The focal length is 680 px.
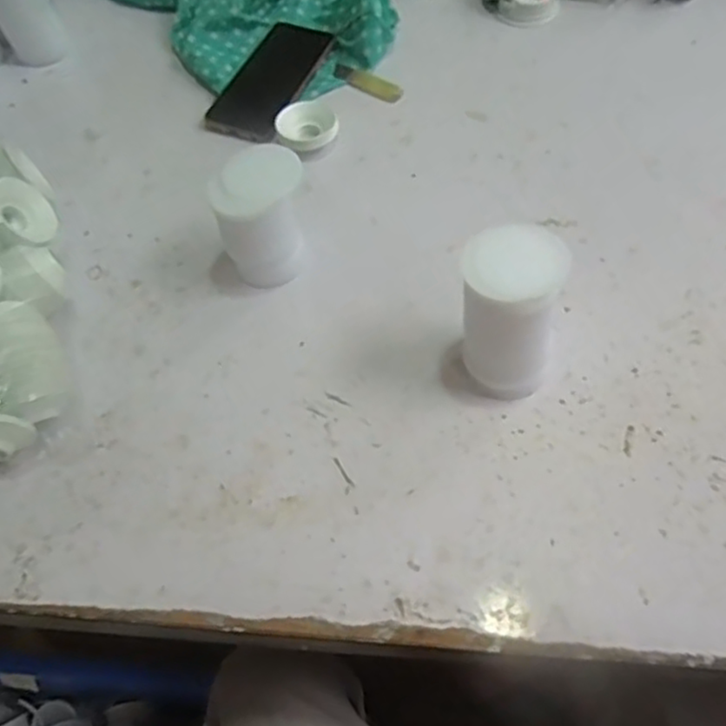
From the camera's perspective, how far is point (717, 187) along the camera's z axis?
58.3 cm

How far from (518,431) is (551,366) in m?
0.059

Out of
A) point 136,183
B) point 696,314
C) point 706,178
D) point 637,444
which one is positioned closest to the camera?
point 637,444

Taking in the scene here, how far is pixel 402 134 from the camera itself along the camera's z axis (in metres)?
0.652

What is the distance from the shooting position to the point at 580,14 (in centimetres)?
72.6

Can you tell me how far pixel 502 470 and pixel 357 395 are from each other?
4.63 inches

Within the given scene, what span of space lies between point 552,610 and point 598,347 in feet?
0.648

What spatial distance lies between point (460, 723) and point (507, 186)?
0.800 meters

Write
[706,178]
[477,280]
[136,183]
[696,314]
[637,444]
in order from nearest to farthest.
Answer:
1. [477,280]
2. [637,444]
3. [696,314]
4. [706,178]
5. [136,183]

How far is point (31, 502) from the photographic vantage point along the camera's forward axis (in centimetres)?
48.9

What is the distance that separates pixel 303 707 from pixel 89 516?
231 mm

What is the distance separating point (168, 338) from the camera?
21.67 inches

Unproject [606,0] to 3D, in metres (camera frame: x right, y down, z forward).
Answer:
(0.262, -0.391, 0.736)

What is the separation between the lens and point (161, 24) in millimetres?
776

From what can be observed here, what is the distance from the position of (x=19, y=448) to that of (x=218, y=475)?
0.143 m

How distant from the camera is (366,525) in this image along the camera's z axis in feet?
1.491

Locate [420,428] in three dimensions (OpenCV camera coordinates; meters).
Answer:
(0.041, 0.047, 0.487)

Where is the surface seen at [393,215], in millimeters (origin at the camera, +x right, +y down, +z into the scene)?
(27, -129, 598)

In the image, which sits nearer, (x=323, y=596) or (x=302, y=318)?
(x=323, y=596)

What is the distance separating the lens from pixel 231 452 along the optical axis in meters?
0.494

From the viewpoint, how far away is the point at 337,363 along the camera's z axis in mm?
522

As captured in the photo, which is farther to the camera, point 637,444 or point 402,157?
point 402,157
